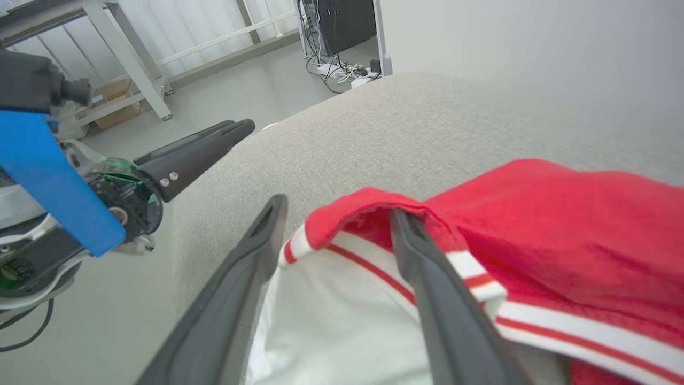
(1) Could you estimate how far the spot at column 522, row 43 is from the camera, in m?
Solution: 0.528
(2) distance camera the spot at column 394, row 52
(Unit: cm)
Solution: 87.8
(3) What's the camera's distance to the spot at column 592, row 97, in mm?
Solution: 464
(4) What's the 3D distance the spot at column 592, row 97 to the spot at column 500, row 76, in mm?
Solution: 189
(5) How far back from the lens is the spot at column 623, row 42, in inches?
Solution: 15.5
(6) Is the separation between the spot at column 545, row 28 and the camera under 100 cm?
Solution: yes
